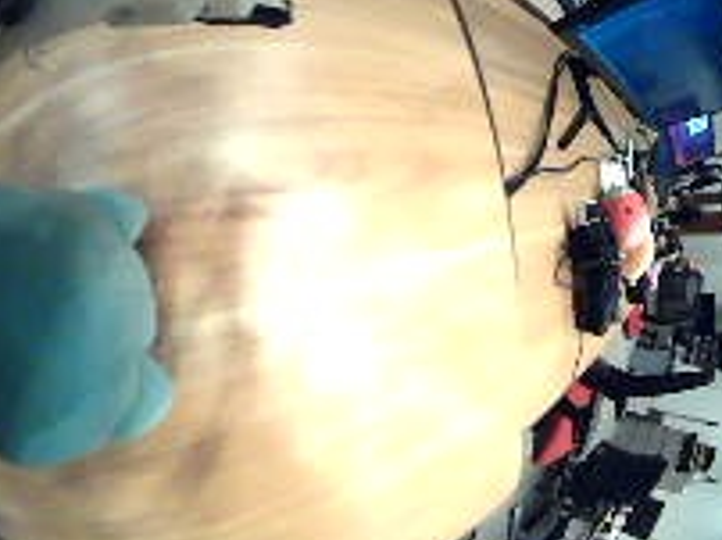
1. Tell me if point x=169, y=416 is farther away than point x=516, y=230. Write 1 for yes and 0 for no.
0
2. Of point x=341, y=230 and point x=444, y=94, which is a longer way from the camera? Reply in plain English.
For point x=341, y=230 versus point x=444, y=94, the deeper object is point x=444, y=94.
3. Need depth of point x=362, y=352 from the camera. Round it. Reply in plain English.
The camera is separated from point x=362, y=352 by 17 centimeters.
